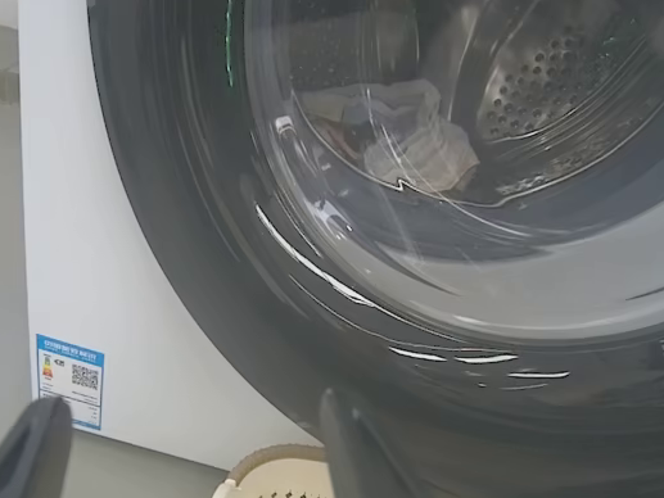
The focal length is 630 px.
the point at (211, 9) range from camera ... 13.9 in.
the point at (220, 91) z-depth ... 14.9 in.
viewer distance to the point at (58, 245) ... 18.1 in.
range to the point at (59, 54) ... 15.2 in.
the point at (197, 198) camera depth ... 15.7 in.
